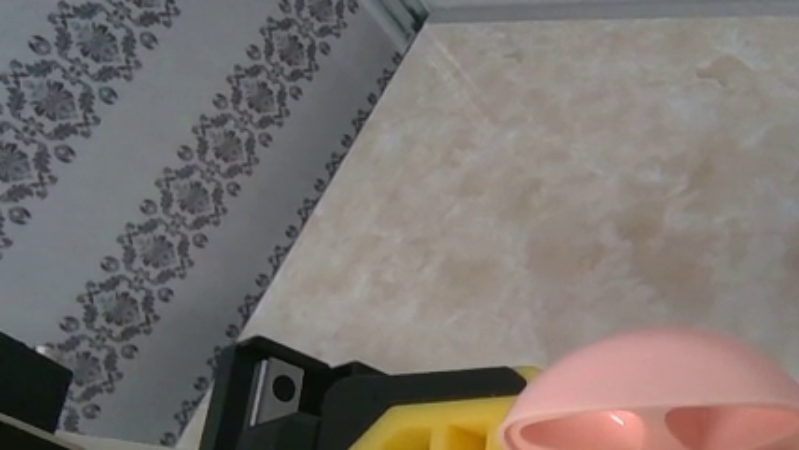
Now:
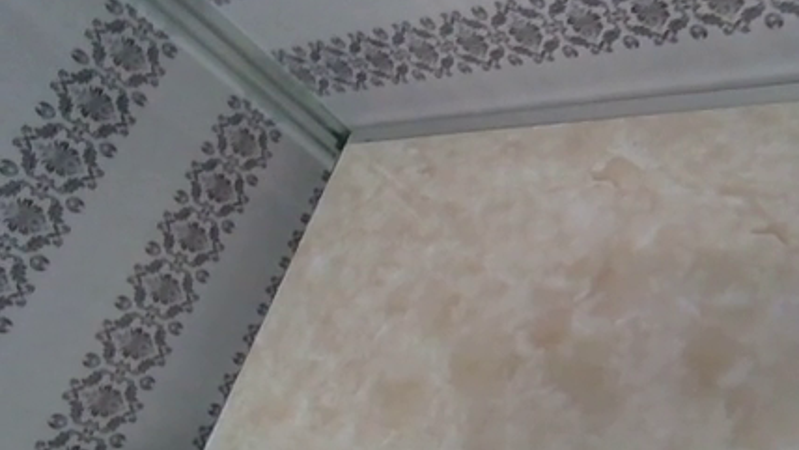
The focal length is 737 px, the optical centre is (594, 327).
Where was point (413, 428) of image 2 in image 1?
[482, 309]
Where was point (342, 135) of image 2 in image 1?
[420, 16]
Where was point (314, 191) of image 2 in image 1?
[384, 72]
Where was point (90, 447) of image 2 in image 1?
[139, 296]
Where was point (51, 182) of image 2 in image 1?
[127, 11]
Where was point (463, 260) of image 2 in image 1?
[548, 147]
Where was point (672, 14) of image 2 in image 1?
out of view
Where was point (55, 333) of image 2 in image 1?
[116, 172]
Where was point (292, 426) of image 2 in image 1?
[349, 298]
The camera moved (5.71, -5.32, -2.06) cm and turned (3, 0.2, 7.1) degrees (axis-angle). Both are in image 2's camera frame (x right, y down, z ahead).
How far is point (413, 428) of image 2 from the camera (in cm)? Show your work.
In image 1: (482, 309)
Lens distortion: small
Without the rotation = (482, 309) rotated by (-3, -0.2, -7.1) degrees = (480, 362)
Shift in x = 480 - 413 = 67 px
Pixels from centre = 480 - 594 = -114 px
Depth = (focal length · move right - pixels from centre · move ahead) / shift = (737 · 5.71 - (-114) · (-2.06)) / 67 = (4208.27 - 234.84) / 67 = 3973.43 / 67 = 59.3 cm
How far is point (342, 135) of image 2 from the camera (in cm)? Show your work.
In image 1: (420, 16)
Lens distortion: small
Without the rotation = (420, 16) rotated by (-3, -0.2, -7.1) degrees = (387, 84)
Shift in y = 84 - 135 = -51 px
Pixels from centre = 84 - 327 = -243 px
Depth = (focal length · move down - pixels from centre · move ahead) / shift = (737 · (-5.32) - (-243) · (-2.06)) / (-51) = (-3920.84 - 500.58) / (-51) = -4421.42 / (-51) = 86.7 cm
